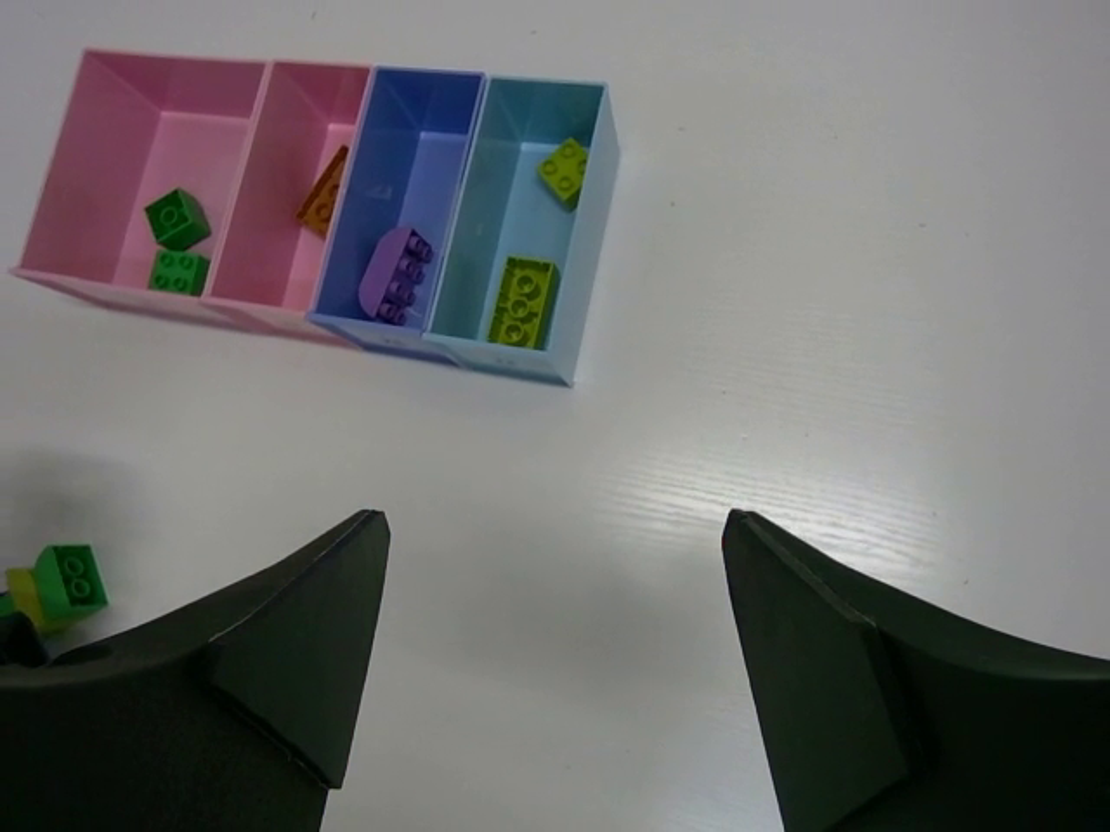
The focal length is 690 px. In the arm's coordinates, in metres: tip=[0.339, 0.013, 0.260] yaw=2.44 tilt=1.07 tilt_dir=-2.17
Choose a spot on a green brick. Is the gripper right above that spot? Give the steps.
Green brick: pixel (179, 273)
Going straight down, the gripper lands at: (649, 549)
Offset right in the image ≈ -0.323 m
Offset up in the image ≈ 0.197 m
Image right, in the arm's axes = (cos(yaw), sin(yaw)) = (cos(2.44), sin(2.44)) = (-0.764, 0.645)
Image up, in the arm's axes = (-sin(yaw), cos(yaw)) = (-0.645, -0.764)
Move = offset right × image right + offset up × image up = -0.323 × (-0.764, 0.645) + 0.197 × (-0.645, -0.764) = (0.120, -0.359) m
New position = tip + move = (0.339, 0.013) + (0.120, -0.359) = (0.459, -0.346) m
Distance to move = √(0.120² + (-0.359)²) = 0.379 m
Lined up (within 0.02 m)? 0.379 ≥ 0.02, so no
